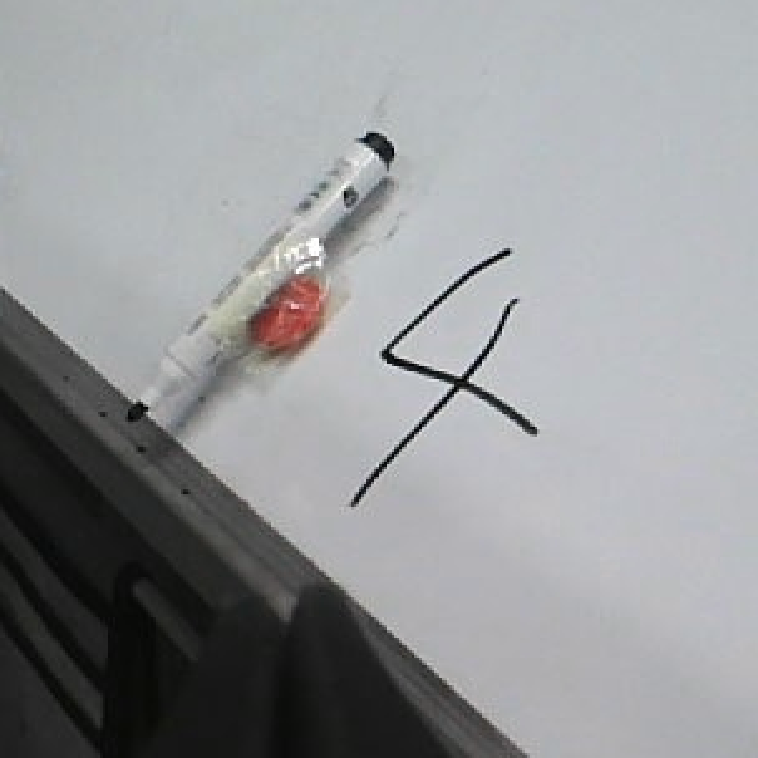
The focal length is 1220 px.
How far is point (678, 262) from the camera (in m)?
0.348
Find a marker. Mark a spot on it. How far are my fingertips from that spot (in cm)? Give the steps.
Where the fingertips would meet: at (295, 684), depth: about 11.7 cm
Marker: at (214, 337), depth: about 41.6 cm
Forward = object depth - fingertip depth = 41.6 - 11.7 = 29.9 cm
Right of the fingertips: about -2.6 cm
Down from the fingertips: about -3.6 cm
Distance = sqrt(forward^2 + right^2 + down^2) = sqrt(29.9^2 + (-2.6)^2 + (-3.6)^2) = 30.2 cm
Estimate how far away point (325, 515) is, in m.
0.372
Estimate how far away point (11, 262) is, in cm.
55.4
